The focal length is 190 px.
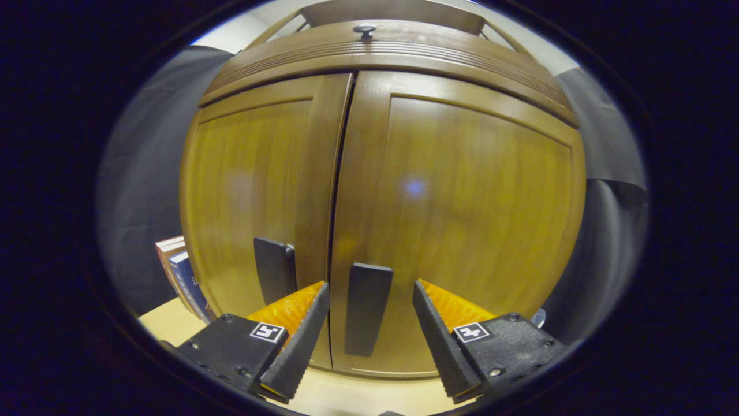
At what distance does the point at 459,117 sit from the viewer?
0.120m

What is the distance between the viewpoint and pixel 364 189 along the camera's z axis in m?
0.140

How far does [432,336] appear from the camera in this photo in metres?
0.078

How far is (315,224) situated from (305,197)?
0.026 m

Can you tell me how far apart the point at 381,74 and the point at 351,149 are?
89 mm

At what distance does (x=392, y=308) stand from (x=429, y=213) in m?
0.109

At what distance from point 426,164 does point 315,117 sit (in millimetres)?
103

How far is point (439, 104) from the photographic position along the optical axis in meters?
0.120

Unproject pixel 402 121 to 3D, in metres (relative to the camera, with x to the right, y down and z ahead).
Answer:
(0.025, -0.081, 0.127)

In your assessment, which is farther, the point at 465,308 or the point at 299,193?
the point at 299,193

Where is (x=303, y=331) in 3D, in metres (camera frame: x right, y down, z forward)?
(-0.035, 0.072, 0.074)

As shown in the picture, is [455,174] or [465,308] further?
[455,174]

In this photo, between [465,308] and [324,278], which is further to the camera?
[324,278]

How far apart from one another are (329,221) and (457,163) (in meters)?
0.115

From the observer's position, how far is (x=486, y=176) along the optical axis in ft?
0.412

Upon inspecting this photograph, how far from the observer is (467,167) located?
0.416 ft

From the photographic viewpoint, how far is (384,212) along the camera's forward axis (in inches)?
5.54

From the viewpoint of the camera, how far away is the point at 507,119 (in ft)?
0.367

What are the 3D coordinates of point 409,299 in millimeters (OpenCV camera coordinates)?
(36, 92, 152)

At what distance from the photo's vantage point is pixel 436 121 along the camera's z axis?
12.3 centimetres

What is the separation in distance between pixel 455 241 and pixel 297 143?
0.536ft
